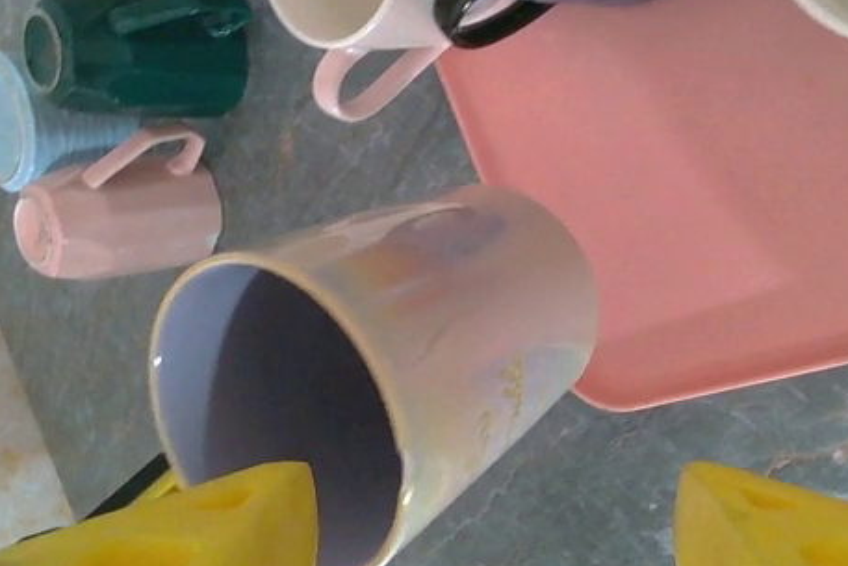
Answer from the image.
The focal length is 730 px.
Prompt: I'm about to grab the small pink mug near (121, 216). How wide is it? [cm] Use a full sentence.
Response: The true width of the small pink mug near (121, 216) is 7.8cm.

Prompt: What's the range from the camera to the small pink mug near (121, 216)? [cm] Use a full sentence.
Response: From the viewpoint of this photo, the small pink mug near (121, 216) is 46.7cm away.

